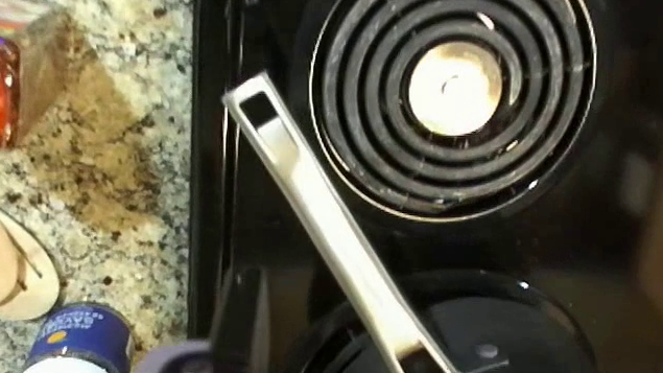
Kindly provide the distance between the bare coil burner near x=455, y=86 and the surface at x=114, y=13. Answer: 20.6 centimeters.
how far away is the surface at x=37, y=240 from the camera in this shot Answer: 50.4 centimeters.
Report the depth value at the bare coil burner near x=455, y=86. Answer: 43.4 centimeters.
how far away is the surface at x=633, y=366 from the camera in this shot Answer: 53.9 centimeters.
Camera distance of the surface at x=474, y=241? Answer: 48.6 centimeters.
